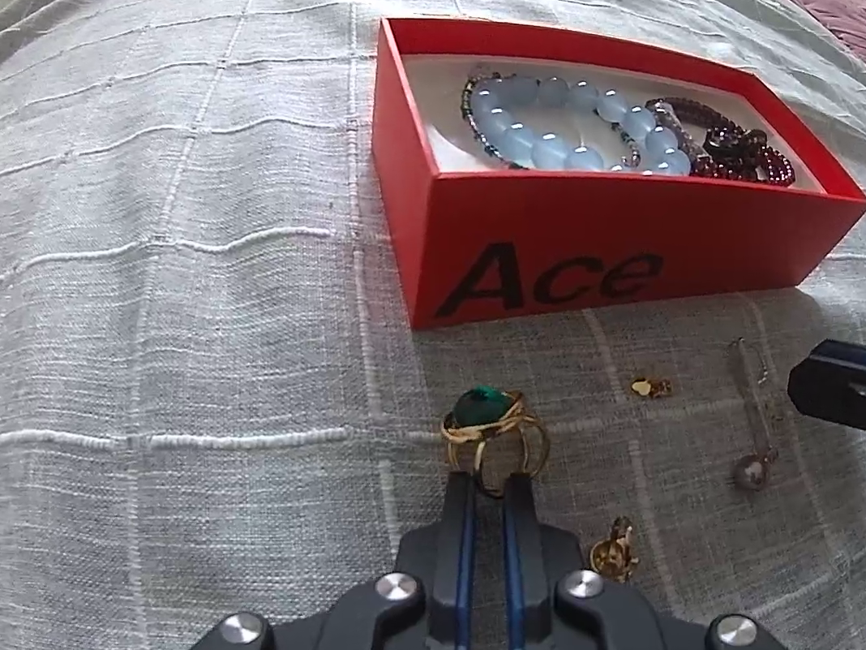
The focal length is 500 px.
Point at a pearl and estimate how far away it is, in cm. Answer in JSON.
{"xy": [550, 151], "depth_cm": 13.3}
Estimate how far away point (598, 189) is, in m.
0.111
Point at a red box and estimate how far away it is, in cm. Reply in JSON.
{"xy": [505, 243], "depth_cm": 12.0}
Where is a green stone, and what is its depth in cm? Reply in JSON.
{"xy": [482, 404], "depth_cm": 12.8}
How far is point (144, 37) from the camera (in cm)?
20.8
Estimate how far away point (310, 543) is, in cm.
11.0
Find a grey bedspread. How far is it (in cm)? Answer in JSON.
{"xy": [149, 393], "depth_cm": 11.7}
